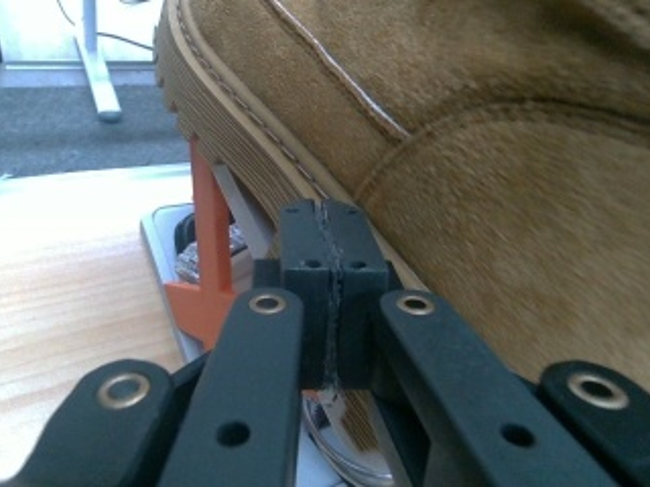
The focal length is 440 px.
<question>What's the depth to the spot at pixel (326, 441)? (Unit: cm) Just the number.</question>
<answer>27.9</answer>
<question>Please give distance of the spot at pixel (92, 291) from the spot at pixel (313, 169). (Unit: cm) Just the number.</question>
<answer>23.1</answer>
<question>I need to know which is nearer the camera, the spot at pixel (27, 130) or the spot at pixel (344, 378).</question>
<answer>spot at pixel (344, 378)</answer>
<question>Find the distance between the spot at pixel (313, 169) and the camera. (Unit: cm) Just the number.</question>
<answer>14.2</answer>
